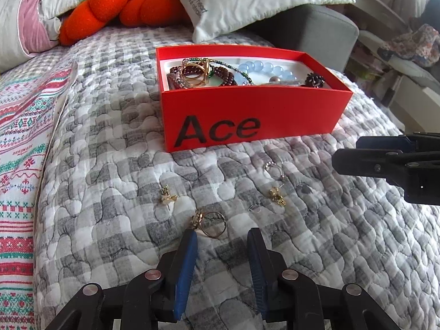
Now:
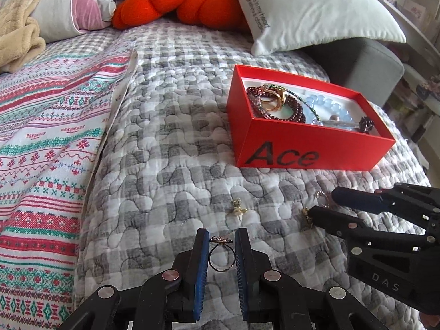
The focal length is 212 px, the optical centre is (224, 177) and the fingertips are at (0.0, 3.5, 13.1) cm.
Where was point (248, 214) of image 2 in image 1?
[179, 201]
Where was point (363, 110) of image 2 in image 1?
[310, 68]
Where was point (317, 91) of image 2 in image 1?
[254, 57]
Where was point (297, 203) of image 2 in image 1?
[242, 179]
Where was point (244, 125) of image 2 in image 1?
[162, 104]
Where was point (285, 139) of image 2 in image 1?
[210, 109]
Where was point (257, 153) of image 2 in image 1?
[183, 131]
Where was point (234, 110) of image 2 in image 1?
[159, 94]
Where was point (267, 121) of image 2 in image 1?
[181, 91]
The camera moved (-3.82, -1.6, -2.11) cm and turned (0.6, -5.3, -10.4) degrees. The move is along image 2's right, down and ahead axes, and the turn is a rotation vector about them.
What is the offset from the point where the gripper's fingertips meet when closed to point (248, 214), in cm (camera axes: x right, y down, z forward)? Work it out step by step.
Match in image 1: (179, 201)
Lens distortion: small
Without the rotation = (179, 201) rotated by (-0.6, 5.3, 10.4) degrees = (195, 196)
Parallax in x = 195 - 248 = -53 px
Pixels from centre = 195 - 224 = -29 px
Depth = (focal length · move right - pixels from centre · move ahead) / parallax = (212 · (-3.82) - (-29) · (-2.11)) / (-53) = (-809.84 - 61.19) / (-53) = -871.03 / (-53) = 16.4 cm
Right of the camera = (x - centre x) · depth / focal length = (248 - 224) · 16.4 / 212 = 1.9 cm
Down from the camera = (y - centre y) · depth / focal length = (214 - 177) · 16.4 / 212 = 2.9 cm
Offset = (right, down, depth) - fingertips = (1.9, 2.9, 16.4) - (0.0, 3.5, 13.1) = (1.9, -0.6, 3.3) cm
Is that point where the fingertips would close? no
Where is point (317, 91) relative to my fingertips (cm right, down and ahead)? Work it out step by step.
Match in image 1: (254, 57)
Lens distortion: too large to triangulate
Estimated depth ≈ 22.7 cm
Right of the camera ≈ 11.4 cm
Down from the camera ≈ -10.6 cm
Offset = (right, down, depth) - fingertips = (11.4, -10.6, 22.7) - (0.0, 3.5, 13.1) = (11.4, -14.1, 9.6) cm
Is that point where the fingertips would close? no
